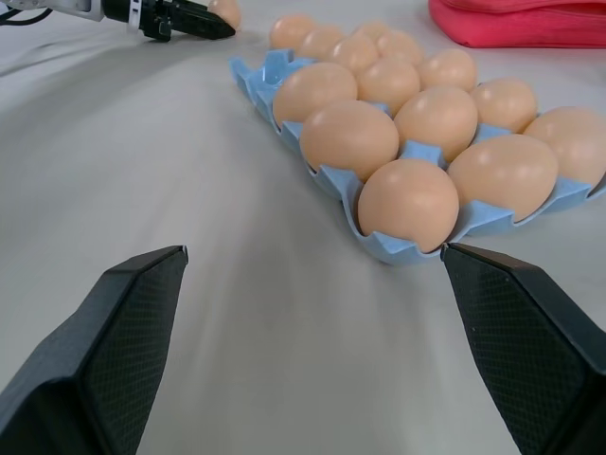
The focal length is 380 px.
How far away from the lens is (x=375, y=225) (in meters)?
0.148

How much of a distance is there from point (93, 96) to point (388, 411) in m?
0.327

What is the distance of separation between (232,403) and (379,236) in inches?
3.06

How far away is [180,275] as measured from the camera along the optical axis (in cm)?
9.5

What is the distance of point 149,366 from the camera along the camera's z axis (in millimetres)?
76

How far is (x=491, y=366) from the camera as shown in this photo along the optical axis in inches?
3.11

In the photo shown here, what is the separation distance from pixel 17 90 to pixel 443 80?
0.350 m

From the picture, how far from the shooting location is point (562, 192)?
0.530ft

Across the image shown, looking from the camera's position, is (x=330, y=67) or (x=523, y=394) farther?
(x=330, y=67)

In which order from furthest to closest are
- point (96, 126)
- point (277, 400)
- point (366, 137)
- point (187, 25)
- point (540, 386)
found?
point (187, 25) → point (96, 126) → point (366, 137) → point (277, 400) → point (540, 386)

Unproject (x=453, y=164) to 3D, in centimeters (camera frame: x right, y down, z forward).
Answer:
(7.1, -2.8, 17.3)

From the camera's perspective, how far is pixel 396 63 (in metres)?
0.221

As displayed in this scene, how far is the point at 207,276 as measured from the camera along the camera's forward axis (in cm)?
16.5

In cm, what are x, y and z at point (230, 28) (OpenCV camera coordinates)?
(-8.0, -22.9, 43.5)

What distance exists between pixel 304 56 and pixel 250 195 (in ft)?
0.460

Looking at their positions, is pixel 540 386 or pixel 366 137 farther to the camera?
pixel 366 137

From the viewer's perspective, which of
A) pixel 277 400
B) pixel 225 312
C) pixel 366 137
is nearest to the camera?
pixel 277 400

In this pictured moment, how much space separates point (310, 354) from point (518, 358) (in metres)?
0.079

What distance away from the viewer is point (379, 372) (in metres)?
0.131

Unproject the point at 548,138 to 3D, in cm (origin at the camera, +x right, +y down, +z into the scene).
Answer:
(12.0, -4.1, 17.8)

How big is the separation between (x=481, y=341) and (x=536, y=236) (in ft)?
0.425

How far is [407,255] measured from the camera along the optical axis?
0.479ft
